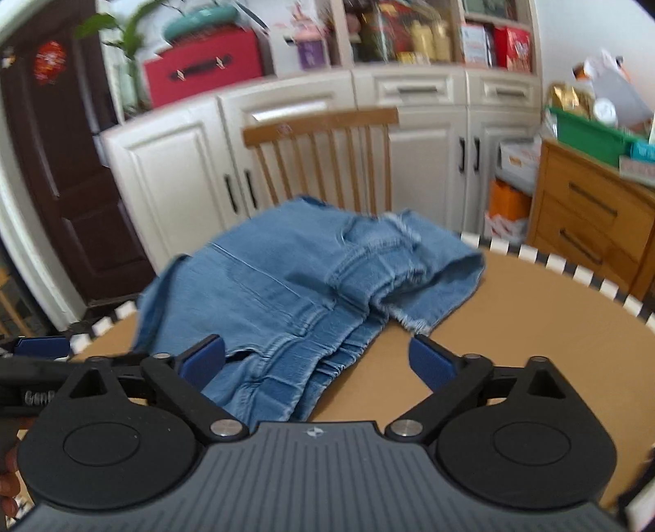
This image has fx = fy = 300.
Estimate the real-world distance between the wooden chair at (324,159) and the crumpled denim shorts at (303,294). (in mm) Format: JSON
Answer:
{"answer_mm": 660}
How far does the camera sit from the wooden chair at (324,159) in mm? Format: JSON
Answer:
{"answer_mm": 889}
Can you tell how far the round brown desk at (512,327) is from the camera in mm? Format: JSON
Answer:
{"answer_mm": 266}
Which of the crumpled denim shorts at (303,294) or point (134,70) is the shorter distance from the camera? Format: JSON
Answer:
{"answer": "crumpled denim shorts at (303,294)"}
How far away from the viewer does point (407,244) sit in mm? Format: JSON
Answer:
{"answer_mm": 372}
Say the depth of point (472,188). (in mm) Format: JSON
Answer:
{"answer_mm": 1082}
